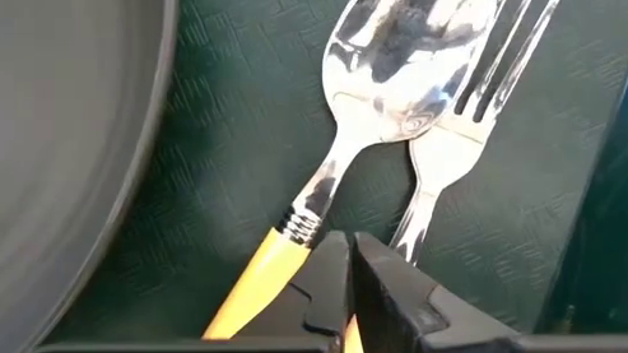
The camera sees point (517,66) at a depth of 0.135 m.
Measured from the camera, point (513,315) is 0.131 m away.
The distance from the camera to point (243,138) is 0.139 m.
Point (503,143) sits 0.136 m from the camera.
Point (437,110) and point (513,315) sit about 0.070 m from each other.
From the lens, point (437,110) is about 0.132 m away.
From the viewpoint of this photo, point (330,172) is 0.132 m away.
